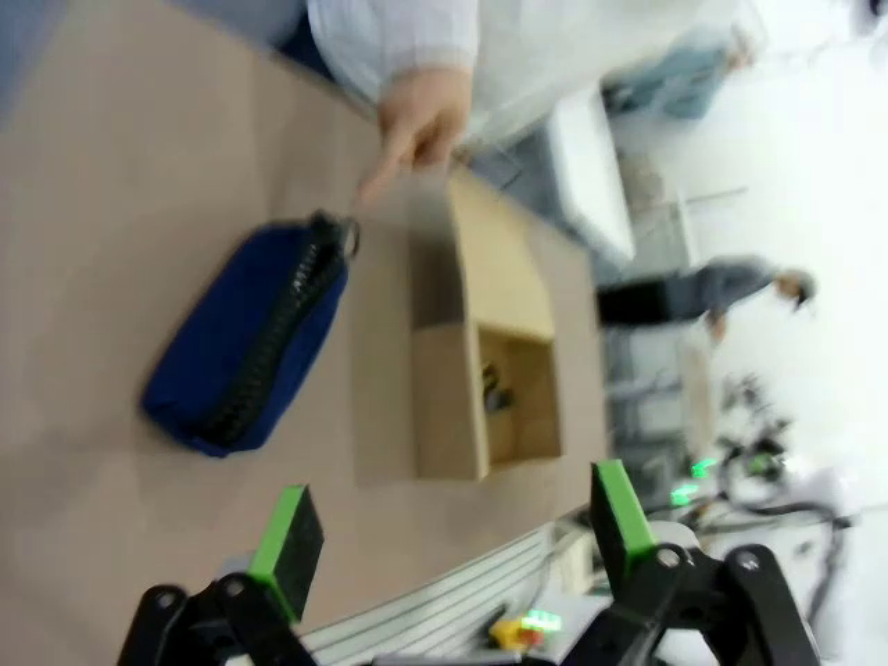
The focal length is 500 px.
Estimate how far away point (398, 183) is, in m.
0.62
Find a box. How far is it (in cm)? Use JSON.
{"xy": [497, 326], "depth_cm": 61.0}
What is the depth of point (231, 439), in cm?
30.8
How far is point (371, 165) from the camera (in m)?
0.58
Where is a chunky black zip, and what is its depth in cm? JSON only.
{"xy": [319, 267], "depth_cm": 37.4}
